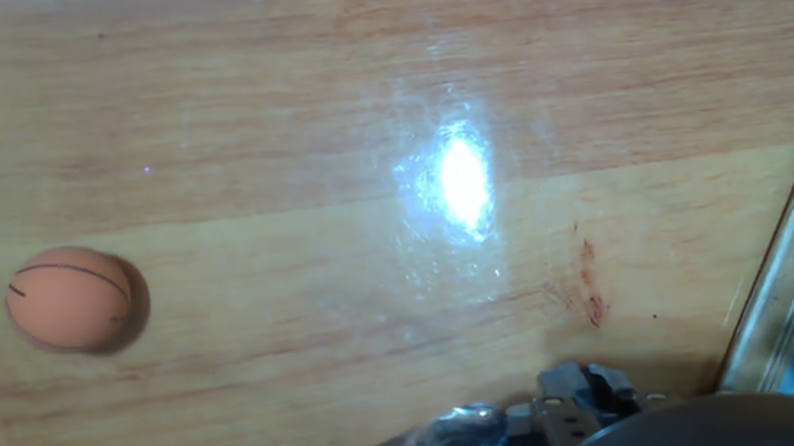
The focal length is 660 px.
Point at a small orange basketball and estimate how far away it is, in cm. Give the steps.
Position in the image: (69, 293)
Opposite edges: (68, 247), (68, 351)
Apparent size = 351 − 247 = 104 px
Actual size ≈ 5.9 cm
Depth = focal length × actual size ÷ apparent size = 660 × 5.9 ÷ 104 = 37.4 cm
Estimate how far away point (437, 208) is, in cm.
39.9
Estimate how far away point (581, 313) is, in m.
0.393
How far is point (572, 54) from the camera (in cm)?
39.9
